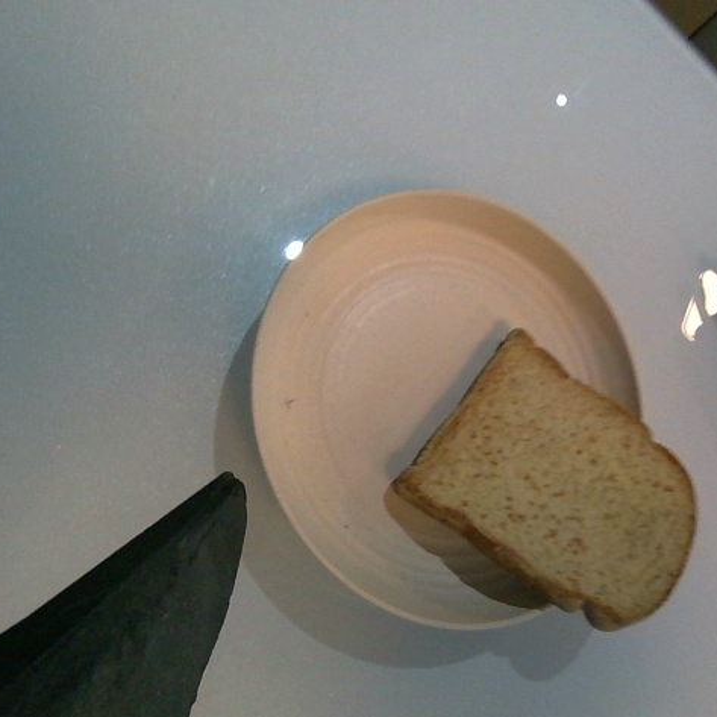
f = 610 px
is there a plate here
Return JSON.
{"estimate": true}

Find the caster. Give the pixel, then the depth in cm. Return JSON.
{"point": null, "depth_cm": null}

Locate the bread with one point. Return JSON.
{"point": [558, 485]}

